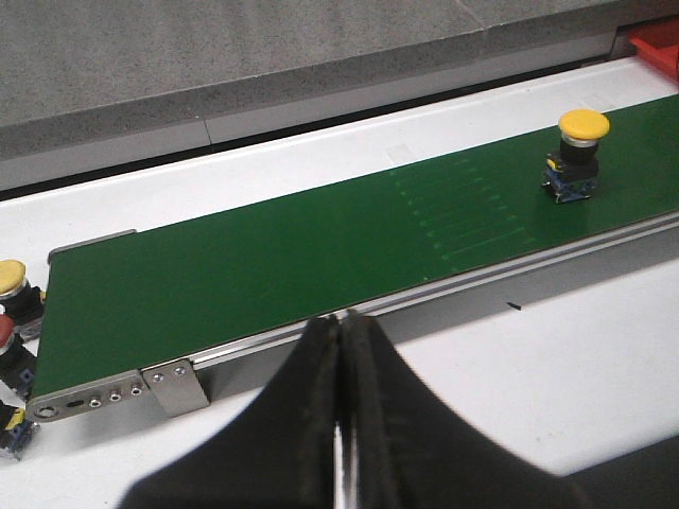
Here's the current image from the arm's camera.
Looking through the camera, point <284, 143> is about 69 cm away.
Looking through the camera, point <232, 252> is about 45 cm away.
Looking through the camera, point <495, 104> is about 71 cm away.
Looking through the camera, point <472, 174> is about 50 cm away.
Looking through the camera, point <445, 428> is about 7 cm away.
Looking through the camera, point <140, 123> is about 63 cm away.
